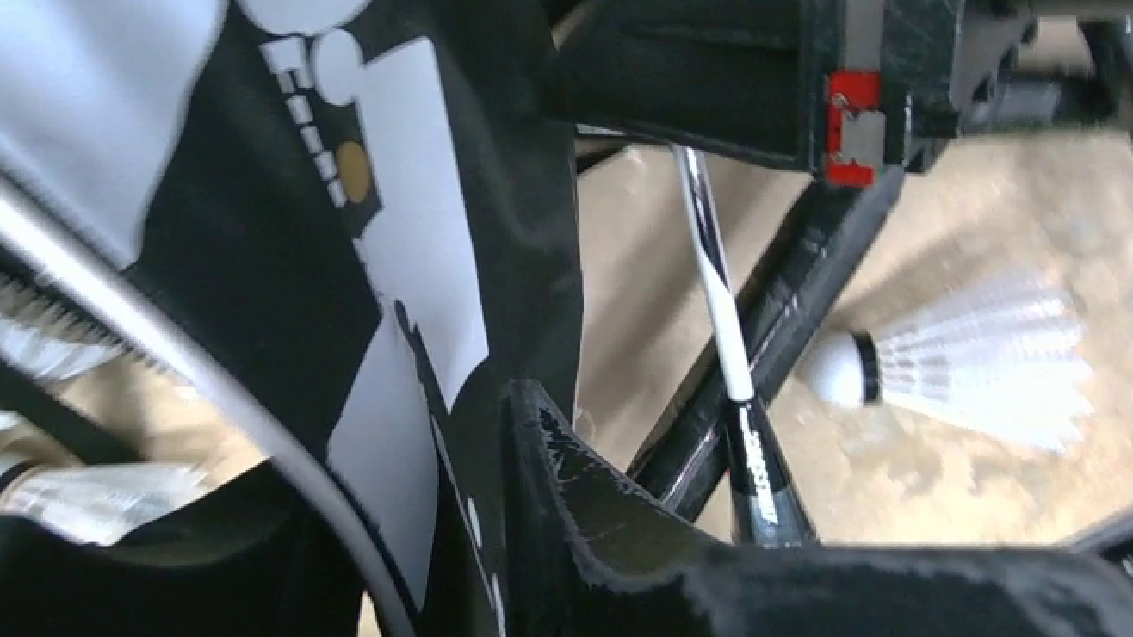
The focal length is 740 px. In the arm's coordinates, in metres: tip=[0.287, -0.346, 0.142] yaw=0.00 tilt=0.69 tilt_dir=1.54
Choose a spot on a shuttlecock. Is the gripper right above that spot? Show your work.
Shuttlecock: at (978, 365)
Going straight down, the gripper lands at: (462, 291)
Offset right in the picture: about 0.169 m
Offset up in the picture: about -0.017 m
Picture right, in the arm's axes = (cos(yaw), sin(yaw)) = (cos(0.00), sin(0.00)) = (1.000, 0.000)
Picture up, in the arm's axes = (-sin(yaw), cos(yaw)) = (0.000, 1.000)
Move = offset right * picture right + offset up * picture up = 0.169 * (1.000, 0.000) + (-0.017) * (0.000, 1.000) = (0.169, -0.017) m
New position = tip + move = (0.287, -0.346) + (0.169, -0.017) = (0.456, -0.363) m
Length of the move = sqrt(0.169^2 + (-0.017)^2) = 0.170 m
Lined up (within 0.02 m)? 0.170 >= 0.02, so no
